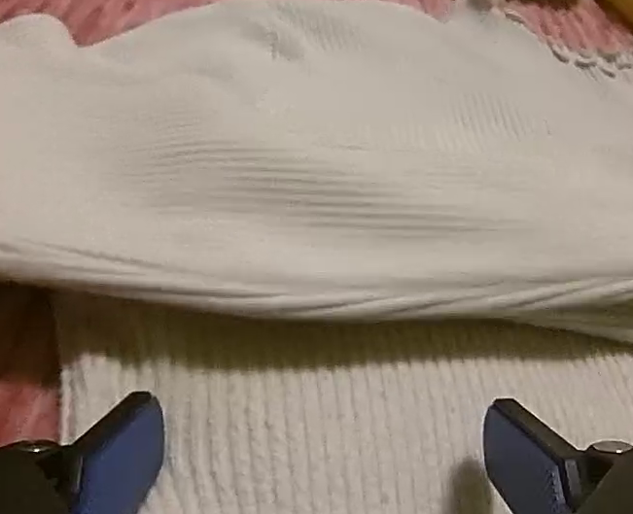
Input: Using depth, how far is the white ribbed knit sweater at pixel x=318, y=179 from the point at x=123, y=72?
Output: 7.8 cm
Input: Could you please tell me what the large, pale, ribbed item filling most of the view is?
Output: A folded white knit fabric item, likely a garment
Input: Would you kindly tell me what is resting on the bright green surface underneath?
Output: The surface is pink or reddish, not green; white ribbed fabric rests on it.
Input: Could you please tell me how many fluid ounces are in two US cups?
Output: 16 US fluid ounces
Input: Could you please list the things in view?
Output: White ribbed fabric, a pink surface, two gripper fingers
